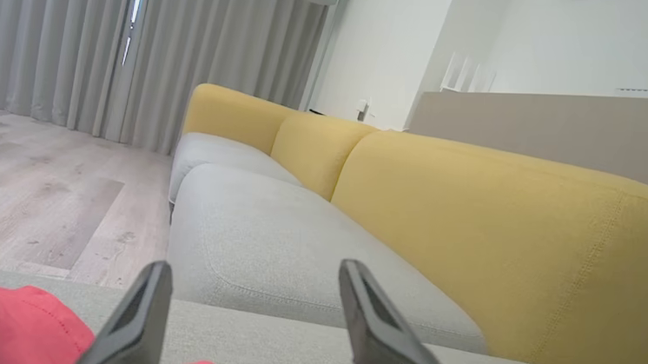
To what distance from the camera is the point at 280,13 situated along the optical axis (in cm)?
362.9

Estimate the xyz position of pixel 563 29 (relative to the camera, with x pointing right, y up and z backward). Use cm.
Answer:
(88.4, 56.4, -182.0)

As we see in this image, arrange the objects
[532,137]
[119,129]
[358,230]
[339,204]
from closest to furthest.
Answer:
[358,230]
[532,137]
[339,204]
[119,129]

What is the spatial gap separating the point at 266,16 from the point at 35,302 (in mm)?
3659

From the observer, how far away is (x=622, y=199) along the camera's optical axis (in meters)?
0.80

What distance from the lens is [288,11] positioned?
11.977 feet

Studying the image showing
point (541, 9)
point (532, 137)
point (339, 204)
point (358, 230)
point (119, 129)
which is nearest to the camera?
point (358, 230)

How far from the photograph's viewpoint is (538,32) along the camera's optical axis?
6.335 feet

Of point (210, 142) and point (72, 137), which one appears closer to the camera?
point (210, 142)

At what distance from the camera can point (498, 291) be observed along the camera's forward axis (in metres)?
0.89

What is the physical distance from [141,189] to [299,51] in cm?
205.9

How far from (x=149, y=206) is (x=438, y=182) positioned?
4.471 feet

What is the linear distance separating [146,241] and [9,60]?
254.2 cm

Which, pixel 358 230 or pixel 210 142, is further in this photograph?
pixel 210 142

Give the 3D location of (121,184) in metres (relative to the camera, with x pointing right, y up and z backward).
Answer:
(-1.074, -0.005, -2.145)

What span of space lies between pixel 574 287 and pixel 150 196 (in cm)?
187.8

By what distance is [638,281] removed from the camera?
793 mm

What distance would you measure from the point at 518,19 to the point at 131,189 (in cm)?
195.6

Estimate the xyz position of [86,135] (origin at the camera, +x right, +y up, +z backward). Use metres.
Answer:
(-1.840, 0.382, -3.133)

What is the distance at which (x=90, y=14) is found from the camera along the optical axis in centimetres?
314.5

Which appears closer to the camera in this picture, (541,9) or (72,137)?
(541,9)

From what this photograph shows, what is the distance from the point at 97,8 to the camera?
124.52 inches

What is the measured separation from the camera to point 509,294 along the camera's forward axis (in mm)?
863
